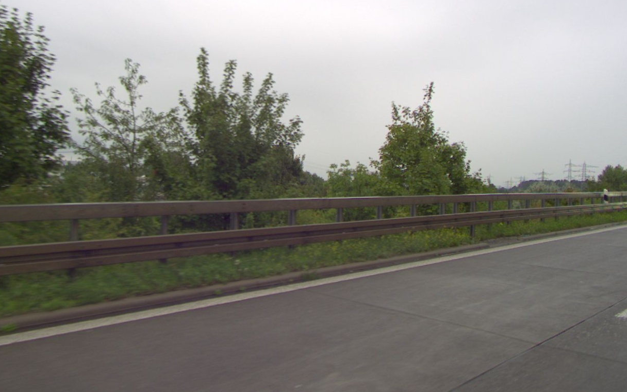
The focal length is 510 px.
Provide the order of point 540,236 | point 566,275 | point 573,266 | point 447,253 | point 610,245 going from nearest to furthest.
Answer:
point 566,275, point 573,266, point 447,253, point 610,245, point 540,236

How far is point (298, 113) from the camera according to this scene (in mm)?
15004

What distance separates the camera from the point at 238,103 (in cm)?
1354

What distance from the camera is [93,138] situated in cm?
1775

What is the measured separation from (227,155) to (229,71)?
2.24 metres

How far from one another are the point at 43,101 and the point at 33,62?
3.92 feet

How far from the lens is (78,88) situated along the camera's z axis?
15.7 meters

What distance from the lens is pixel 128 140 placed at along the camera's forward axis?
55.4 feet

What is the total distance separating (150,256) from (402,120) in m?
19.0

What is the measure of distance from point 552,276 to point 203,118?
10.6m

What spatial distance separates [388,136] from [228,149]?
13.8 m

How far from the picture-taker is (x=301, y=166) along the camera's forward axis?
201 feet

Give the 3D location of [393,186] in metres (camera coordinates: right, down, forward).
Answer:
(3.38, -0.40, 23.10)

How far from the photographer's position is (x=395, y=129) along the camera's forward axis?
973 inches

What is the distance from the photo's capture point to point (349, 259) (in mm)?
9182

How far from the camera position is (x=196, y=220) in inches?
528

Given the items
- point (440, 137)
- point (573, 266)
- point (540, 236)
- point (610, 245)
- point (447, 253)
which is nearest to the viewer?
point (573, 266)

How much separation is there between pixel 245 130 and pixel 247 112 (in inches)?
70.5

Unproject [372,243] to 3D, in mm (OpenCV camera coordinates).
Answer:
(1086, 866, 10198)

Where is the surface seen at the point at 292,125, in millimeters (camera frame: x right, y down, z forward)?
(-659, -1997, 15081)

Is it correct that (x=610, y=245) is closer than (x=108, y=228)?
No

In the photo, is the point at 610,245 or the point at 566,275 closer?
the point at 566,275

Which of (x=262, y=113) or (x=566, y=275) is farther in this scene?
(x=262, y=113)
